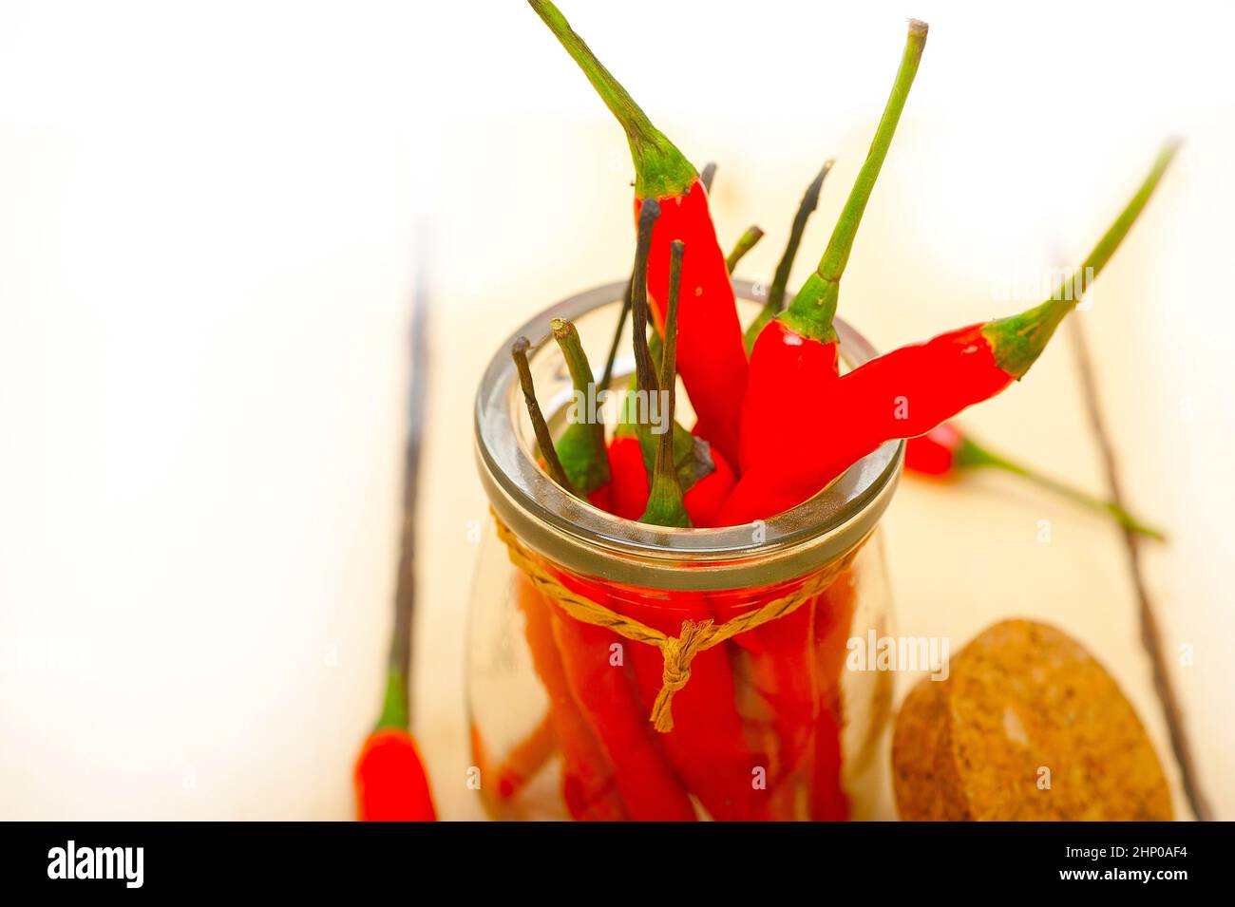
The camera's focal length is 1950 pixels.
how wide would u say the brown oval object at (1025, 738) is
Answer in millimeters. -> 38 mm
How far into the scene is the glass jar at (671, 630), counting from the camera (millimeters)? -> 251 mm
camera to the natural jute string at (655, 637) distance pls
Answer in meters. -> 0.247 m
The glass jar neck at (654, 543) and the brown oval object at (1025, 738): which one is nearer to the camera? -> The glass jar neck
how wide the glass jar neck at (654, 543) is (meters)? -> 0.050 m
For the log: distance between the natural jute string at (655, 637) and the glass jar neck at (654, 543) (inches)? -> 0.6 in
